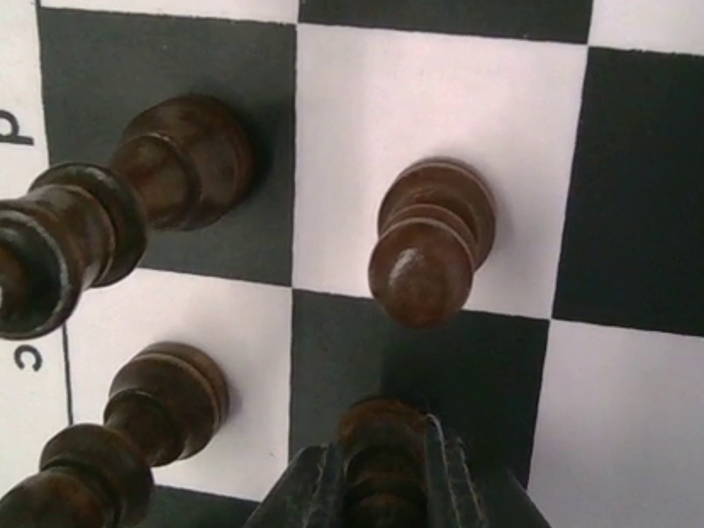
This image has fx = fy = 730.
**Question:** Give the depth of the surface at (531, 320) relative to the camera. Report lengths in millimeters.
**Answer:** 101 mm

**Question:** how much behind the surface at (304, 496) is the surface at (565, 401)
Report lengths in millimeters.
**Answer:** 26 mm

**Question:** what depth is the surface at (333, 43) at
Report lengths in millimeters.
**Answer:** 94 mm

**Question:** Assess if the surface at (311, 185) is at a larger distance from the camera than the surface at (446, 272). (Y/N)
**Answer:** Y

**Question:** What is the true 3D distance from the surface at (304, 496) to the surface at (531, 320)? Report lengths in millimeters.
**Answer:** 41 mm

